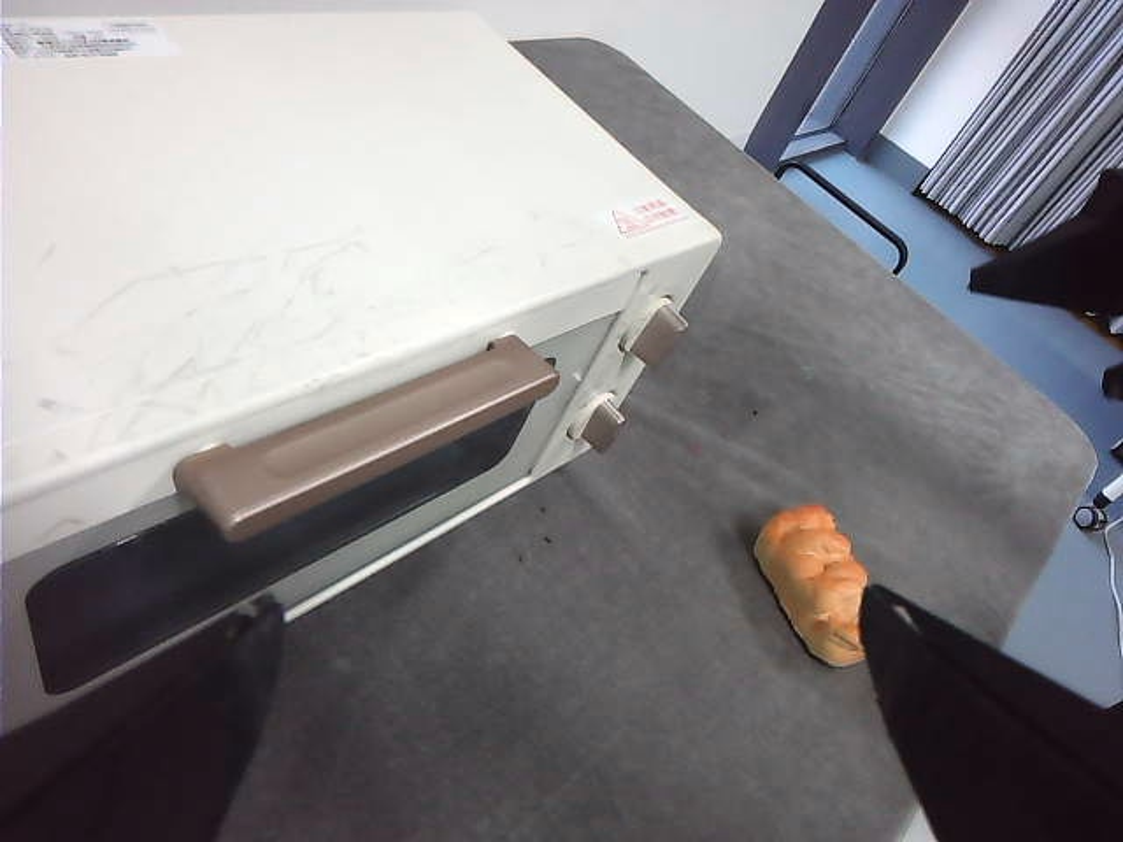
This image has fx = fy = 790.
The bread is roughly 0.06 metres across.
The real-world length of the bread comes to approximately 0.10 metres.
The bread has a depth from the camera of 0.51 metres.
